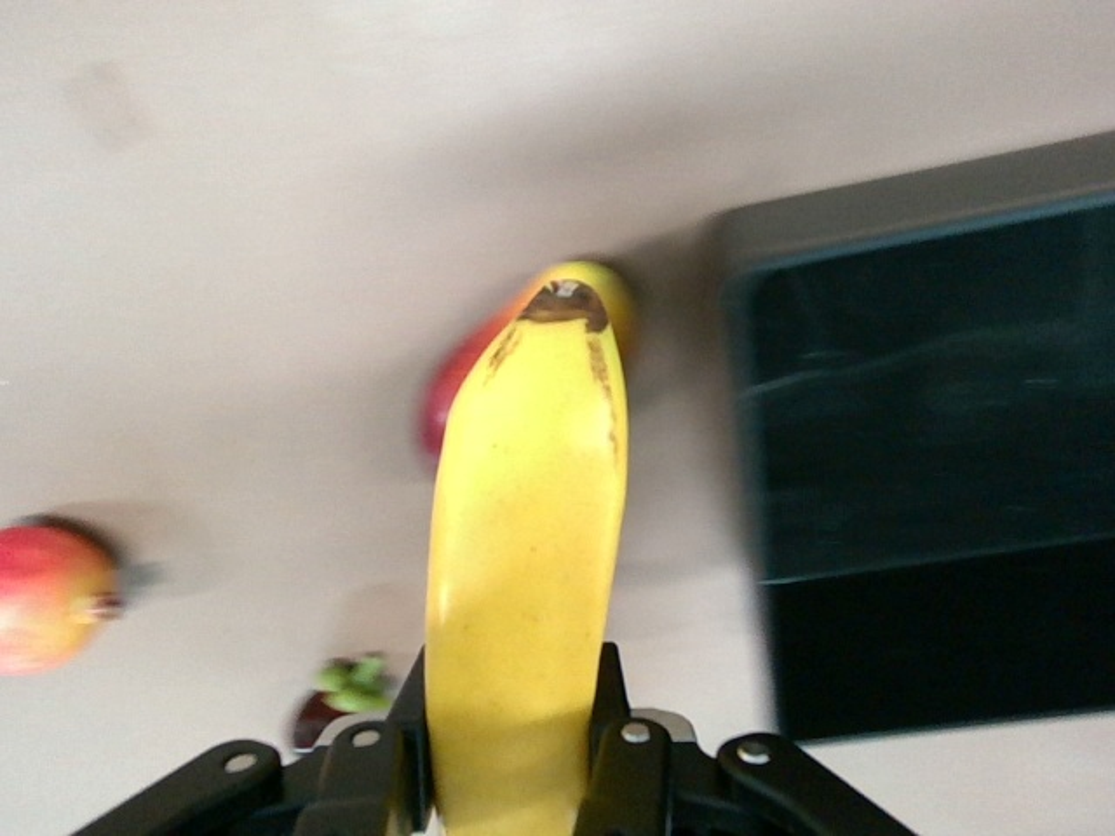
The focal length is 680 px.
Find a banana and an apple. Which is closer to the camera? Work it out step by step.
Banana: at (532, 469), depth ≈ 12.6 cm
Apple: at (60, 591), depth ≈ 35.1 cm
Comparison: 12.6 < 35.1
Answer: banana
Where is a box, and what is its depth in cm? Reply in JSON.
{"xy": [966, 613], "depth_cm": 34.8}
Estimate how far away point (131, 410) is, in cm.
34.8
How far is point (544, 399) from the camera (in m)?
0.127
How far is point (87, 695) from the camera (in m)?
0.463
